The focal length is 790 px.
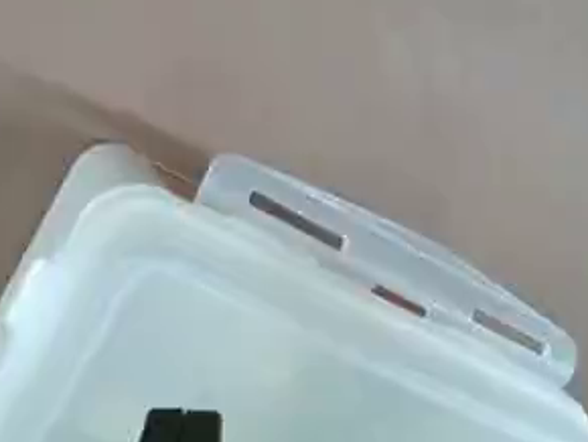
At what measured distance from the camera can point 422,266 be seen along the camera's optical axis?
10.99 inches

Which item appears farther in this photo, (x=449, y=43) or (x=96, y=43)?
(x=449, y=43)

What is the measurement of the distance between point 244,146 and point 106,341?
15.3 cm

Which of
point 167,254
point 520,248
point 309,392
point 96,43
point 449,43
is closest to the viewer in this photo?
point 167,254

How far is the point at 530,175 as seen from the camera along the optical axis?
41.3 centimetres

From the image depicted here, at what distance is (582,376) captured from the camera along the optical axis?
0.47 meters

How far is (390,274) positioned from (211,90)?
0.13 metres

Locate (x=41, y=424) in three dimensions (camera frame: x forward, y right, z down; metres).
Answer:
(0.234, -0.076, 0.062)

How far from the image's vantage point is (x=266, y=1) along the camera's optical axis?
34.3cm

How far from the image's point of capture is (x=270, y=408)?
248mm

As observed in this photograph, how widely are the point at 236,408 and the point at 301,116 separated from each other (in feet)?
0.53

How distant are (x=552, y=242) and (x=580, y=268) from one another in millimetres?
26

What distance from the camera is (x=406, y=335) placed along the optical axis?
0.890 ft

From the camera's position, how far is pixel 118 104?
0.34 meters

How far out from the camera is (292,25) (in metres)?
0.35

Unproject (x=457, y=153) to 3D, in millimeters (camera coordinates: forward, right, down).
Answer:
(396, 80, -34)

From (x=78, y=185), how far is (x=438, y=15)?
18.7 centimetres

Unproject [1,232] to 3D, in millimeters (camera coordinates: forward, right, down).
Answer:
(338, -129, 5)

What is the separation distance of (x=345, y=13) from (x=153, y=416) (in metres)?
0.25

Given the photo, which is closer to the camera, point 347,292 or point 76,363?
point 76,363

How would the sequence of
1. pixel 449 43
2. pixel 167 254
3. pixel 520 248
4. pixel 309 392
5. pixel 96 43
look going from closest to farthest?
pixel 167 254, pixel 309 392, pixel 96 43, pixel 449 43, pixel 520 248

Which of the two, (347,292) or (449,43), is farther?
(449,43)

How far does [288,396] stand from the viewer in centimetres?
24.9
